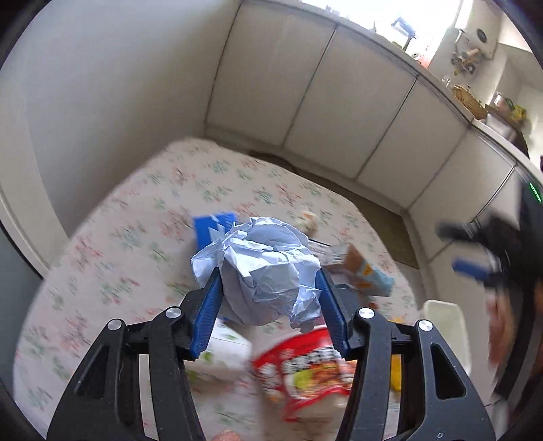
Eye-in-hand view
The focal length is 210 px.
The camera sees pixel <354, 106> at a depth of 0.740 m.
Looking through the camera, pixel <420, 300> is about 0.702 m away.
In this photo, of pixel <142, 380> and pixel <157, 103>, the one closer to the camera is pixel <142, 380>.
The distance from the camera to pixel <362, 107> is 0.734 m.
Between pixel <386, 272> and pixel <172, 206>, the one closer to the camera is pixel <172, 206>.
